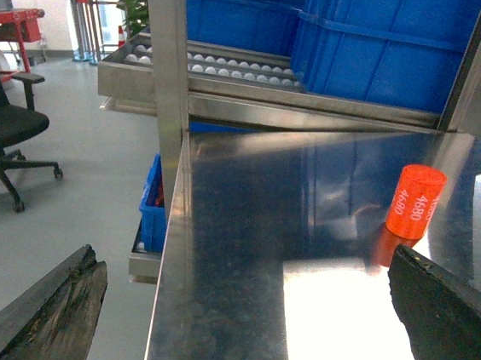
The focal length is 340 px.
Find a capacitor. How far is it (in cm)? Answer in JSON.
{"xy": [414, 202], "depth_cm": 40.2}
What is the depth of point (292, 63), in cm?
102.9
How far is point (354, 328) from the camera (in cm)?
31.9
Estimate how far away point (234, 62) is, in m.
1.086
